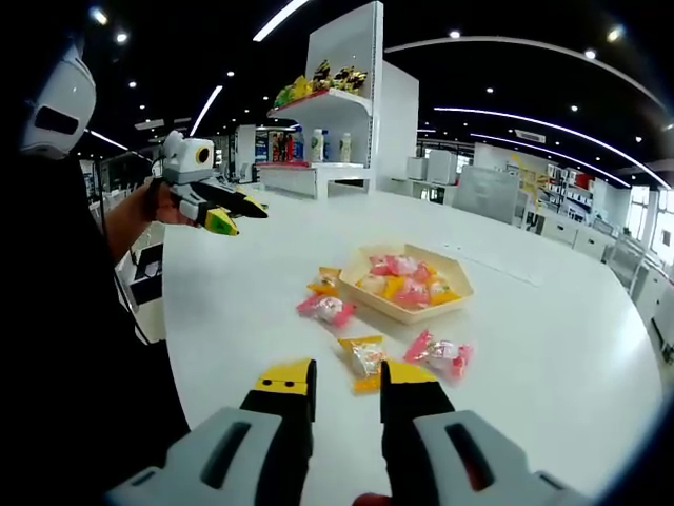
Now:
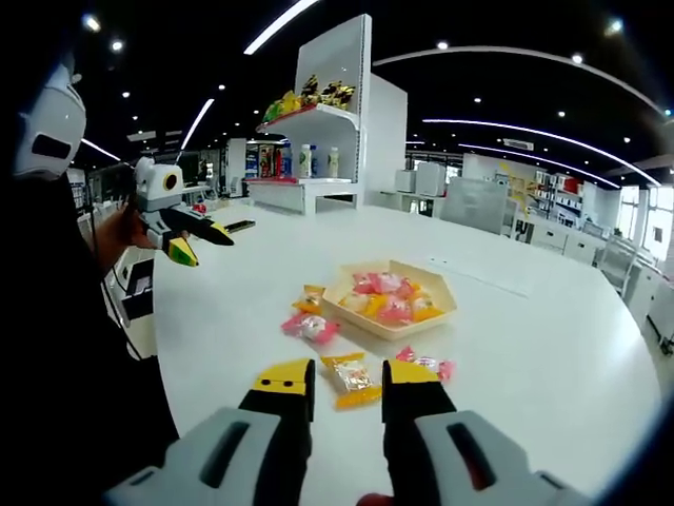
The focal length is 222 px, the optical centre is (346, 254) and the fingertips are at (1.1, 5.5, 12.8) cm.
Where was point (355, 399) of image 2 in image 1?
[374, 383]
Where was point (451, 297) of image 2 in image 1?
[467, 282]
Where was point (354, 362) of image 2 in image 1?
[372, 345]
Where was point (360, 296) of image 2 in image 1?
[377, 278]
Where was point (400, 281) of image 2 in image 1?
[417, 265]
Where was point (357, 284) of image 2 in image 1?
[373, 266]
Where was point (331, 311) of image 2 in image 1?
[347, 292]
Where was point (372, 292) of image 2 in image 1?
[389, 274]
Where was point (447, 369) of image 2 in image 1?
[465, 354]
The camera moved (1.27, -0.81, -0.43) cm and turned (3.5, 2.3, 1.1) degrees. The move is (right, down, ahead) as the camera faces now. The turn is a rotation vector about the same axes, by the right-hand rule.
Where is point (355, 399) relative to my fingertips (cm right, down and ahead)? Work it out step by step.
In image 1: (374, 383)
Lens distortion: too large to triangulate
Estimated depth ≈ 17.7 cm
Right of the camera ≈ 0.9 cm
Down from the camera ≈ 13.6 cm
From the fingertips = (right, down, depth) - fingertips = (0.9, 13.6, 17.7) - (1.1, 5.5, 12.8) = (-0.2, 8.1, 4.9) cm
Between the fingers? no
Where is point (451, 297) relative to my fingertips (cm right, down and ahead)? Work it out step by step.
In image 1: (467, 282)
Lens distortion: too large to triangulate
Estimated depth ≈ 31.0 cm
Right of the camera ≈ 16.1 cm
Down from the camera ≈ 6.7 cm
From the fingertips = (right, down, depth) - fingertips = (16.1, 6.7, 31.0) - (1.1, 5.5, 12.8) = (15.0, 1.2, 18.2) cm
Between the fingers? no
